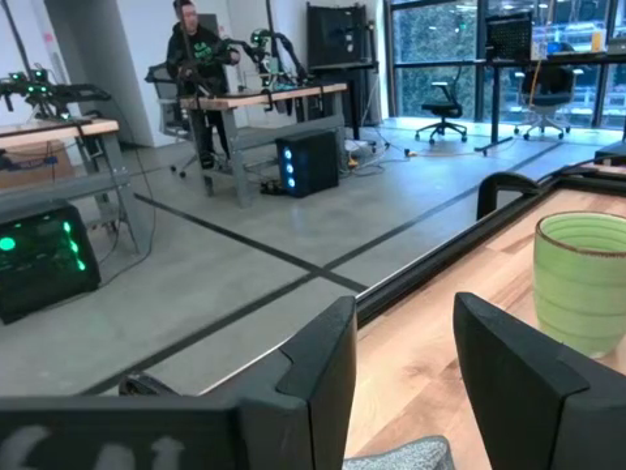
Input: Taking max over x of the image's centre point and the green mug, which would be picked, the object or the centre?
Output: the object
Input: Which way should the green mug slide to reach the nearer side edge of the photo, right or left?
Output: right
